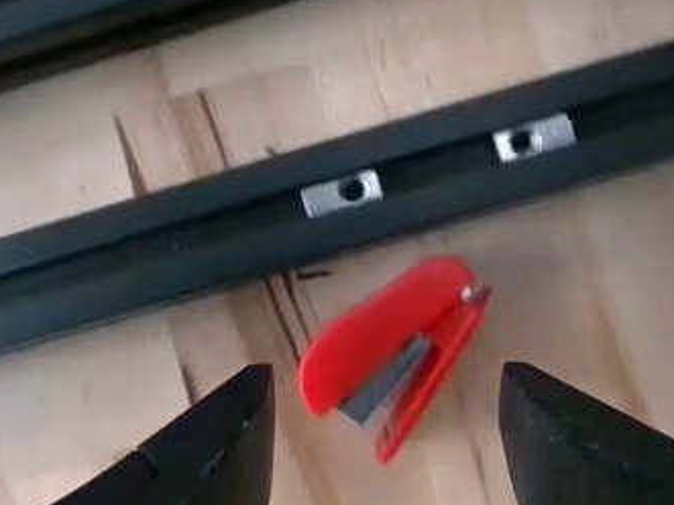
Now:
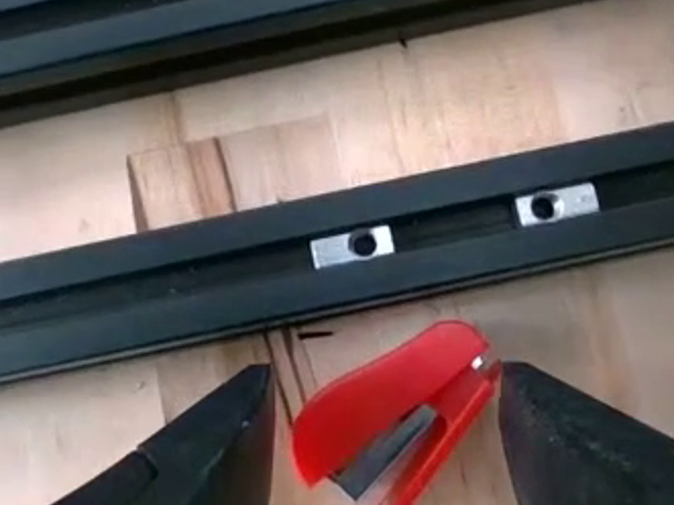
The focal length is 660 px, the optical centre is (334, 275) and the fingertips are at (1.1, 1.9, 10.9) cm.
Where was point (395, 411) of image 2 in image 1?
[393, 345]
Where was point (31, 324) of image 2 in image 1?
[45, 289]
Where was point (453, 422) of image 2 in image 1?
[447, 349]
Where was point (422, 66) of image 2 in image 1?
[396, 2]
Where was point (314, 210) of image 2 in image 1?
[301, 162]
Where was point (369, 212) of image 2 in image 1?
[354, 160]
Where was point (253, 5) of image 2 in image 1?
out of view
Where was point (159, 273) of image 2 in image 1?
[160, 232]
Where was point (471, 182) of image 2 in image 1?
[451, 122]
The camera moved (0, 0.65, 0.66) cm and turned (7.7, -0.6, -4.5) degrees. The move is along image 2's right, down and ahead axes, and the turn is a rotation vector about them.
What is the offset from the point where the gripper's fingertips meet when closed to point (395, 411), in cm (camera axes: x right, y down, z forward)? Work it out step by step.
In image 1: (393, 345)
Lens distortion: small
Without the rotation = (393, 345) rotated by (-7.7, 0.6, 4.5) degrees = (392, 441)
Parallax in y = 441 − 411 = 30 px
Pixels from centre = 441 − 275 = 166 px
Depth = (focal length × move down − pixels from centre × move ahead) / parallax = (660 × 0.65 − 166 × 0.66) / 30 = (429 − 109.56) / 30 = 319.44 / 30 = 10.6 cm
Right of the camera = (x − centre x) × depth / focal length = (395 − 334) × 10.6 / 660 = 1.0 cm
Down from the camera = (y − centre y) × depth / focal length = (411 − 275) × 10.6 / 660 = 2.2 cm
Offset = (right, down, depth) − fingertips = (1.0, 2.2, 10.6) − (1.1, 1.9, 10.9) = (-0.1, 0.3, -0.3) cm
Would the fingertips close on that exact spot? yes
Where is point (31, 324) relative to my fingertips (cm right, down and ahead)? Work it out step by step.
In image 1: (45, 289)
Lens distortion: small
Without the rotation = (45, 289) rotated by (-7.7, 0.6, 4.5) degrees = (47, 355)
Parallax in y = 355 − 324 = 31 px
Pixels from centre = 355 − 275 = 80 px
Depth = (focal length × move down − pixels from centre × move ahead) / parallax = (660 × 0.65 − 80 × 0.66) / 31 = (429 − 52.8) / 31 = 376.2 / 31 = 12.1 cm
Right of the camera = (x − centre x) × depth / focal length = (31 − 334) × 12.1 / 660 = -5.6 cm
Down from the camera = (y − centre y) × depth / focal length = (324 − 275) × 12.1 / 660 = 0.9 cm
Offset = (right, down, depth) − fingertips = (-5.6, 0.9, 12.1) − (1.1, 1.9, 10.9) = (-6.7, -1.0, 1.2) cm
Would the fingertips close on that exact spot? no
